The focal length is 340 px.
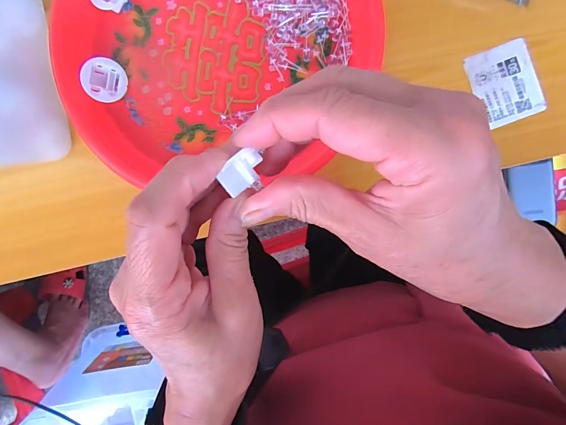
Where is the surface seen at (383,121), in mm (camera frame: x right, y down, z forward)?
(33, -30, 113)

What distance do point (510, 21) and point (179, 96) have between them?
0.28 meters

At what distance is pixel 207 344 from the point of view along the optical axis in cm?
15.0

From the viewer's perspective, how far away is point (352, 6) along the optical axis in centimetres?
25.6

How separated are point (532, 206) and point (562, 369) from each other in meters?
0.25

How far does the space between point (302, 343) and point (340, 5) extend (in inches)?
11.04

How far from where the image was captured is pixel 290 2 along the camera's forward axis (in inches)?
10.07

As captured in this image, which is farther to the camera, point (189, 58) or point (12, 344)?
point (12, 344)

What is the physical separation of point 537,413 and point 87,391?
694 mm

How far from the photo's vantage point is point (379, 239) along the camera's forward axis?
0.14 m

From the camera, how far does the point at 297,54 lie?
0.858ft

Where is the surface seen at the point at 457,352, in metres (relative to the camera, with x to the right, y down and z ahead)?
(0.120, 0.096, 0.248)

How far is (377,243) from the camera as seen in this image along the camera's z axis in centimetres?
13.7

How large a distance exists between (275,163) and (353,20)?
166mm

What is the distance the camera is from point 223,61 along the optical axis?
26.2cm

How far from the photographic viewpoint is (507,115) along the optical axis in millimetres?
276

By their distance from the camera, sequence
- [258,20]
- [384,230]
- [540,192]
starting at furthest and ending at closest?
[540,192], [258,20], [384,230]

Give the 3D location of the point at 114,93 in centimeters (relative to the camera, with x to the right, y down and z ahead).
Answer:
(-13.5, -9.5, 25.7)

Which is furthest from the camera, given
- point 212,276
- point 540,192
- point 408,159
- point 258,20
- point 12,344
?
point 12,344

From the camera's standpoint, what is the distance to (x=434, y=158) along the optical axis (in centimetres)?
10.9

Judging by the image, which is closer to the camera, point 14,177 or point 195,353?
point 195,353

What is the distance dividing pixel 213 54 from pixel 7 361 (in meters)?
0.67

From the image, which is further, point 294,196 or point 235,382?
point 235,382
